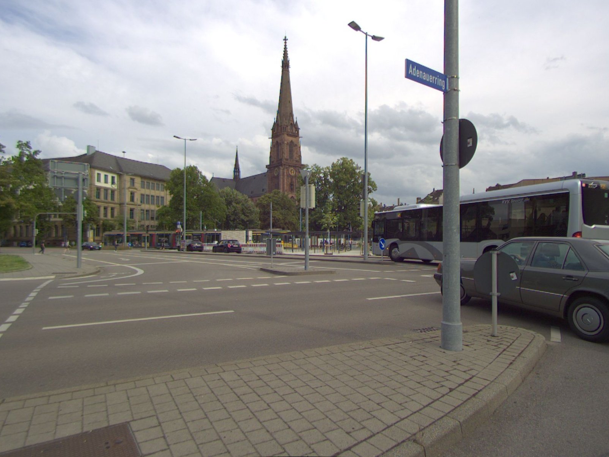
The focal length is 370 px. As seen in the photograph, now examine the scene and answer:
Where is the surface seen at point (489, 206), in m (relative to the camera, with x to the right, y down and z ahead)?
(8.52, -0.97, 17.35)

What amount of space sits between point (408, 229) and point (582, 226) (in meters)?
10.0

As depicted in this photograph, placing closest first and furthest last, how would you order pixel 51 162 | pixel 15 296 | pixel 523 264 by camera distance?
pixel 523 264, pixel 15 296, pixel 51 162

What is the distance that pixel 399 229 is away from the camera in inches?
839

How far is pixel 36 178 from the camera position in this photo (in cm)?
5174

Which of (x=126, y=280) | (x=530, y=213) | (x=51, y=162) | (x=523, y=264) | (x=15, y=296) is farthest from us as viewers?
(x=51, y=162)

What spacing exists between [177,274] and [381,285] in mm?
7318

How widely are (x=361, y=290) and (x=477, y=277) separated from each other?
4267 millimetres

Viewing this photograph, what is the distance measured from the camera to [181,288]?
9.44 metres

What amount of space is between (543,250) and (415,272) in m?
7.26

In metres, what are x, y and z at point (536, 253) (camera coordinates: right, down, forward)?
(3.90, 0.39, 6.32)

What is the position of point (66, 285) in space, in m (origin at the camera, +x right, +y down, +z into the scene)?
(-6.23, 1.43, 9.75)

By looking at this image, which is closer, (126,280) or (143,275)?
(126,280)

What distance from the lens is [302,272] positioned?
1322cm

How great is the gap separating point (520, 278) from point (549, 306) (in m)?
0.72

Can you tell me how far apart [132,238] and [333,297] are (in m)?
68.4

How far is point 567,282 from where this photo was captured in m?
5.71

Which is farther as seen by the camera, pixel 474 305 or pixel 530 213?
pixel 530 213

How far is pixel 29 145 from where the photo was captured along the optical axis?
54.7 m

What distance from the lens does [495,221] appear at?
15.0 m

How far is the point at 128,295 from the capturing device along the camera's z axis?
8.35 metres

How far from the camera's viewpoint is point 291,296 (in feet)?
28.3

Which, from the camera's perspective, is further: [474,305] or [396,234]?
[396,234]
